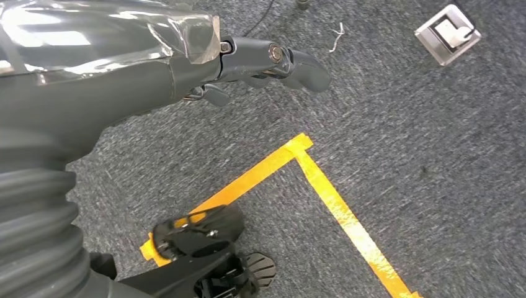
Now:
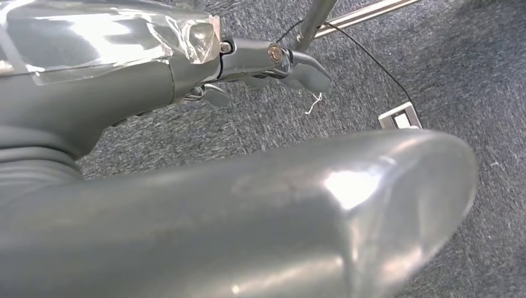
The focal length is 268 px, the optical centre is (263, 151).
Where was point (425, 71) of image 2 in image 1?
out of view
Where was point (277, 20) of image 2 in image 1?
out of view
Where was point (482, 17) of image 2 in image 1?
out of view
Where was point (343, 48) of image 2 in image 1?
out of view
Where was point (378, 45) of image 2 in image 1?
out of view
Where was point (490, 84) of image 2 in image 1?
out of view
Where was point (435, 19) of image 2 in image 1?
out of view
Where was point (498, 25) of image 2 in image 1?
out of view
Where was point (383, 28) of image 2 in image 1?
out of view
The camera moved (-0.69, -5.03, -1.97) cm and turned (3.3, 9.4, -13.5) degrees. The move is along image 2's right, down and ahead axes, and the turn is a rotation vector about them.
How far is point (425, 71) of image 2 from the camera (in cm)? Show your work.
Match in image 1: out of view, so can't triangulate
Depth by eye ≈ 53.3 cm
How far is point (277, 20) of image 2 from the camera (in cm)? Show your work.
Match in image 1: out of view, so can't triangulate
Depth by eye ≈ 51.7 cm
